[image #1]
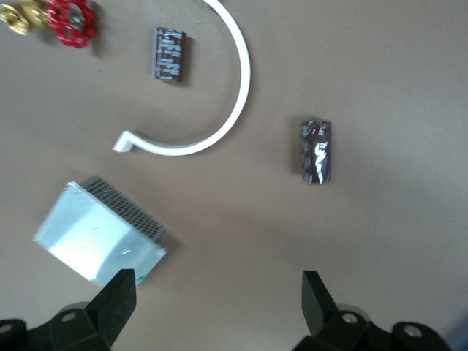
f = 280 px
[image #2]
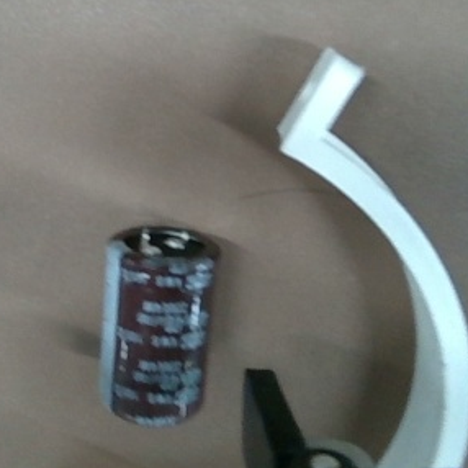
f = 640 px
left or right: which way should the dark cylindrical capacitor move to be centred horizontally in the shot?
right

